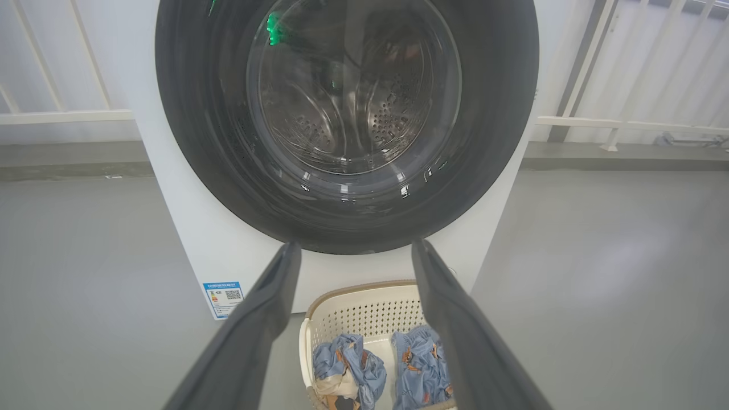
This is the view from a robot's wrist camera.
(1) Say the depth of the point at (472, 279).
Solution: 0.633 m
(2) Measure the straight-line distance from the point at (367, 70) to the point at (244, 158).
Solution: 0.209 m
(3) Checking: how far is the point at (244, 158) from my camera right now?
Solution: 0.377 m
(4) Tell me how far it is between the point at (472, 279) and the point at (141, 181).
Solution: 1.224 m
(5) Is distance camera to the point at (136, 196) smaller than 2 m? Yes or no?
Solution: yes
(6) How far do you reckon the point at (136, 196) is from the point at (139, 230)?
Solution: 0.238 m
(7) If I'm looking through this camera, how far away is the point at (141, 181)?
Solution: 1.087 m
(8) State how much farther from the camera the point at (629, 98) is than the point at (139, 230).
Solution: 0.432 m
